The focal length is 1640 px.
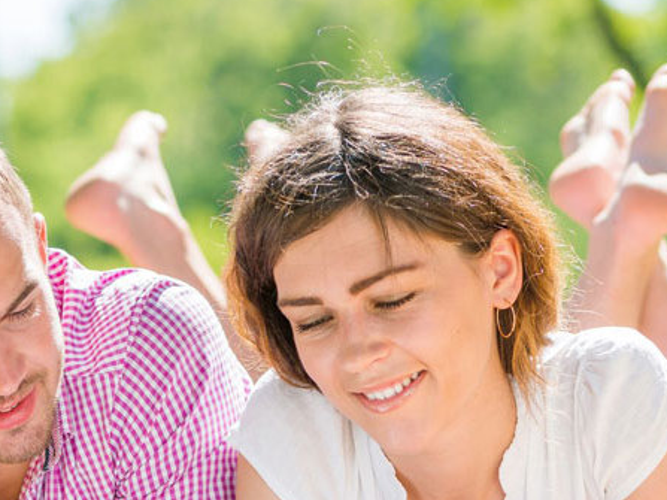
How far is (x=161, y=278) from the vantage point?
3.05m

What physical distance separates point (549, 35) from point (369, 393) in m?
18.1

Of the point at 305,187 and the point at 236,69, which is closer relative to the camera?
the point at 305,187

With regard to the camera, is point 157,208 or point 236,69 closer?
point 157,208

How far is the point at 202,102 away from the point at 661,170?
111ft

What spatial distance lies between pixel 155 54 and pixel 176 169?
8.66 feet

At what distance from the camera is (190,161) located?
36321 mm

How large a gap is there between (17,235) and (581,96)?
3540 centimetres

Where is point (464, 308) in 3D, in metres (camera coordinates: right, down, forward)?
(0.21, 0.10, 2.72)

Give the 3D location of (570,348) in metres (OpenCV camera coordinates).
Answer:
(0.41, 0.17, 2.92)

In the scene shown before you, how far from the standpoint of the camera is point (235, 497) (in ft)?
9.44

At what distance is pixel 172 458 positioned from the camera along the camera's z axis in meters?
2.86

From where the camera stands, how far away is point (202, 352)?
2959mm

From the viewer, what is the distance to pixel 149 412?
9.47 ft

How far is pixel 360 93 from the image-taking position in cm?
290

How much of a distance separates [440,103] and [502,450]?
62 centimetres

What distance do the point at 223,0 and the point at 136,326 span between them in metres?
39.3

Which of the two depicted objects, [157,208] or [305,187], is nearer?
[305,187]

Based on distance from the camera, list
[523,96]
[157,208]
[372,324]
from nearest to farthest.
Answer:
[372,324] < [157,208] < [523,96]

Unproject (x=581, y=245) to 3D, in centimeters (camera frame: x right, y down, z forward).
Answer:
(131, -2, 899)

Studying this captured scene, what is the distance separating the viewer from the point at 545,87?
124 ft

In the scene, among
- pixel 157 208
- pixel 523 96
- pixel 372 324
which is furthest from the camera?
pixel 523 96

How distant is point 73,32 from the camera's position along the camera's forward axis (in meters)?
39.4
